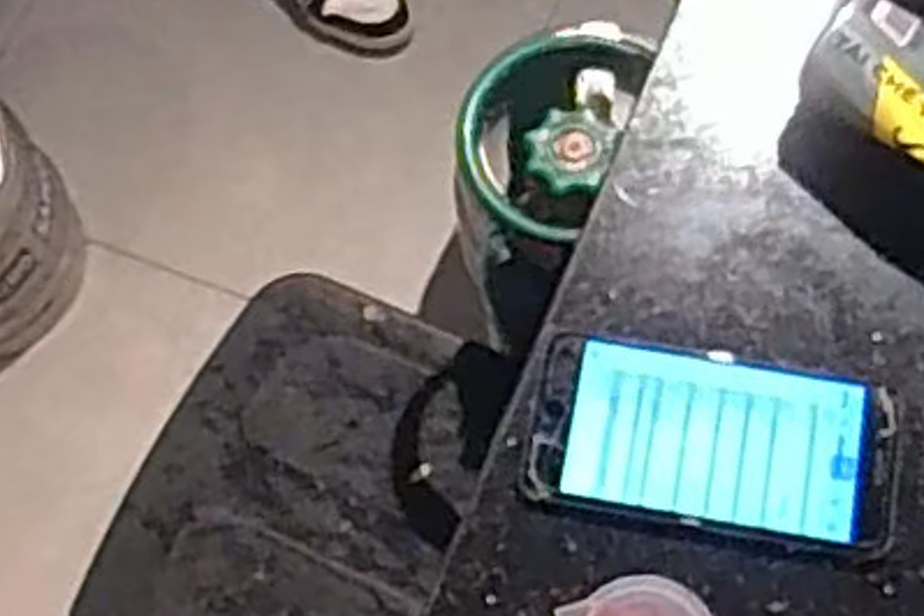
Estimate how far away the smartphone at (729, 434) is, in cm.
56.1
